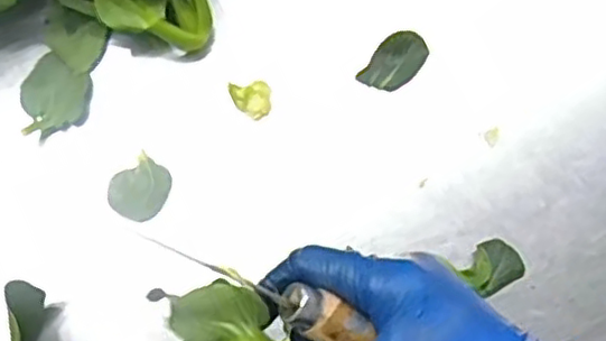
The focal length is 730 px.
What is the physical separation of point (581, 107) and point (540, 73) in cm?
3.3

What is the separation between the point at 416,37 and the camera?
47.5 centimetres

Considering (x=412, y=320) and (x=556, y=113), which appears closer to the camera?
(x=412, y=320)

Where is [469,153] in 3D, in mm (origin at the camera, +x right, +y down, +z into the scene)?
(104, -11, 463)

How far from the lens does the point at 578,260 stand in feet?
1.479

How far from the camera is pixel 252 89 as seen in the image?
0.461 m

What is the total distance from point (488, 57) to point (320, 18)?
0.110m

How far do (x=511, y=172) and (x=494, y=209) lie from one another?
26 millimetres

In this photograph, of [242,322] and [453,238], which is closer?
[242,322]

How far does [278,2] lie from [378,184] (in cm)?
13.6

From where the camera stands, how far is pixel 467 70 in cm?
47.4

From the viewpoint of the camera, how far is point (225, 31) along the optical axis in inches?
18.80

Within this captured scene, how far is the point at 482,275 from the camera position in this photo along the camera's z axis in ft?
1.423

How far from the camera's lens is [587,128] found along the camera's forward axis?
1.532 ft

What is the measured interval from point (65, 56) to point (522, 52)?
0.966 ft

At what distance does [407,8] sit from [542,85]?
3.89 inches

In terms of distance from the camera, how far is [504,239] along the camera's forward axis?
45.1cm

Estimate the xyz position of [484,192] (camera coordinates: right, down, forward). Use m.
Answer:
(0.112, 0.014, 0.459)

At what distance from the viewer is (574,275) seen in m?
0.448

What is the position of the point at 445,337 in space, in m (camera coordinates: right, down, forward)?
(0.054, 0.063, 0.282)

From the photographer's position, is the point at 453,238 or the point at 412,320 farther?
the point at 453,238
